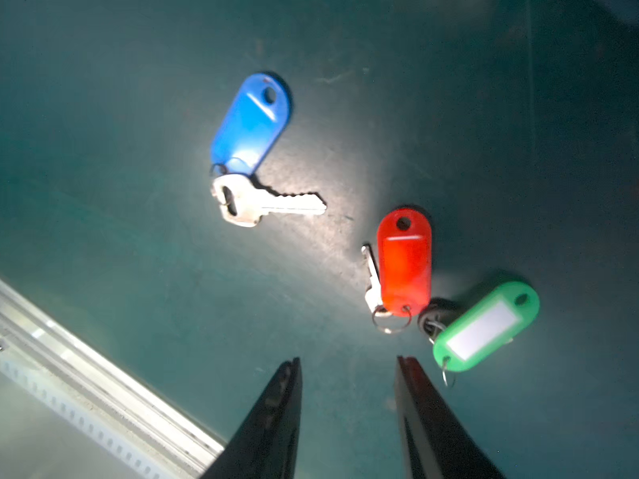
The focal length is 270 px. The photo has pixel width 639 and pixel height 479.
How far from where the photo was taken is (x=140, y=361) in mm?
215

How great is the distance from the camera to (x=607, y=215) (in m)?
0.086

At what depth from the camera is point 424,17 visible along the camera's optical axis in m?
0.083

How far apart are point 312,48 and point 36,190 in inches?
7.49

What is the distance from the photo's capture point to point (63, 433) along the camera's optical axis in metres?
0.312

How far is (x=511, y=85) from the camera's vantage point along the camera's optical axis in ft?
0.270

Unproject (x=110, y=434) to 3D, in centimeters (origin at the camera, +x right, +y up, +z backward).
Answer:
(-19.4, -17.0, -27.6)

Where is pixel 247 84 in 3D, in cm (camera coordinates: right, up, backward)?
(-2.8, 5.7, -10.8)

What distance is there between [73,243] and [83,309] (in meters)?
0.055

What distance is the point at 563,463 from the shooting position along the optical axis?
0.431 feet

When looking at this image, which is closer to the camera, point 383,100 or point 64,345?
point 383,100

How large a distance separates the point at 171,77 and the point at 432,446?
154 millimetres

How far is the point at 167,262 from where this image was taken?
165 mm

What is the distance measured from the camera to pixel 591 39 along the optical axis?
7.2 cm

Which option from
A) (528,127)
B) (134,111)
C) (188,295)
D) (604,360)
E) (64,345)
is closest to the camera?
(528,127)

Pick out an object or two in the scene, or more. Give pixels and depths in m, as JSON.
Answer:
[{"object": "blue-tagged key", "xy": [249, 120], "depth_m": 0.113}, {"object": "green-tagged key", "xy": [486, 327], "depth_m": 0.109}, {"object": "red-tagged key", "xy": [405, 265], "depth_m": 0.112}]

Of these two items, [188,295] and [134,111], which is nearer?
[134,111]

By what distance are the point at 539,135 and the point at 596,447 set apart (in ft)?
0.477
